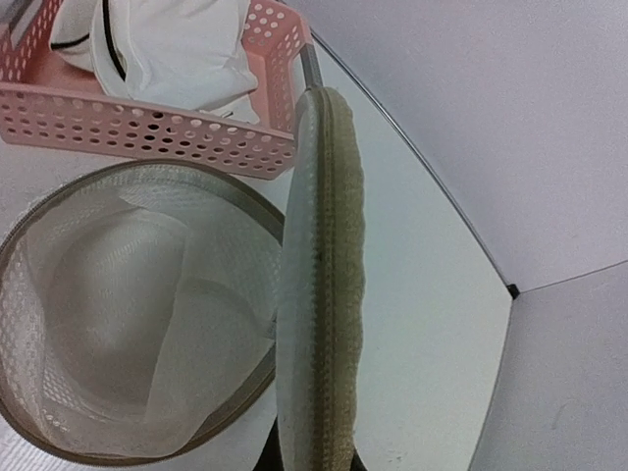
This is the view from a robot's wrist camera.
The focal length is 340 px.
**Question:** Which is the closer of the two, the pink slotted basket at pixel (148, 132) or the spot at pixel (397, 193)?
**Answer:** The pink slotted basket at pixel (148, 132) is nearer the lens.

